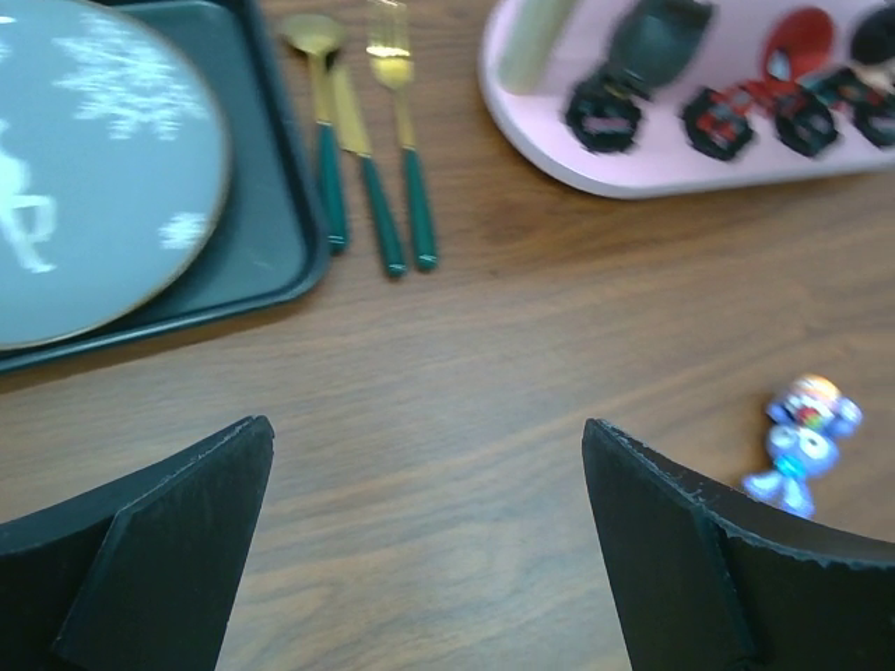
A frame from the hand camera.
**what's the forward distance to the grey plate @ (116, 143) from the fingertips along the tool axis
Report lengths in metres.**
0.212 metres

**Could you work out how far sideways the hand must move to line up with the grey plate @ (116, 143), in metres?**
0.186 metres left

**what depth is the tray @ (266, 257) at
Report lengths in metres.**
0.321 metres

**How far across, left or right, is the tray @ (266, 257) from the jaws, in metres?**
0.103 metres left

